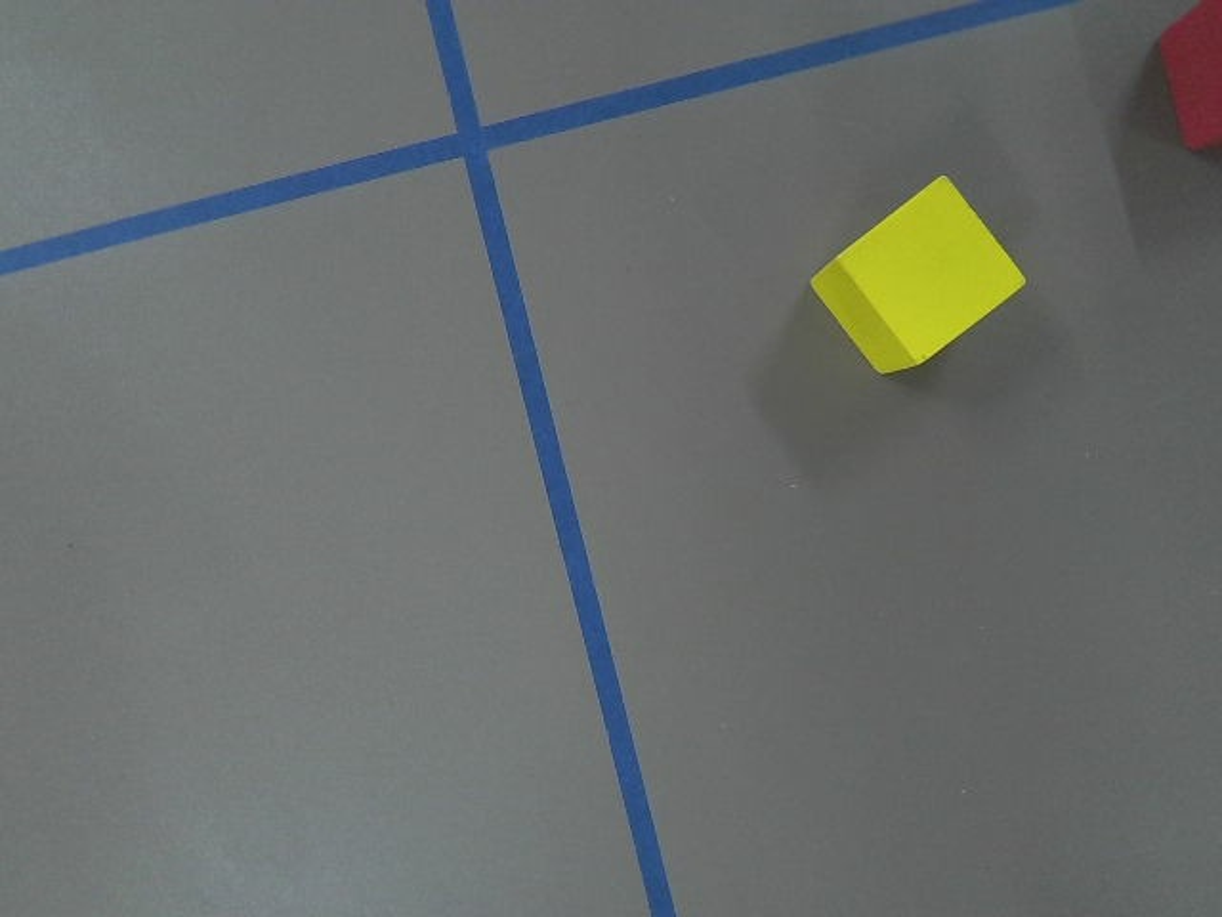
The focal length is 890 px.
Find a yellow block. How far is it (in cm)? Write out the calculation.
Position in the image: (919, 274)
Edge pixels: (848, 335), (986, 227)
Apparent span = sqrt((986 - 848)^2 + (335 - 227)^2) = 175 px
True span ≈ 6.5 cm
Distance from the camera = focal length * true span / apparent span = 890 * 6.5 / 175 = 33.1 cm
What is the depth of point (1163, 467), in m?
0.370
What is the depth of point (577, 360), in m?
0.372
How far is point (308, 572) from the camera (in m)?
0.376
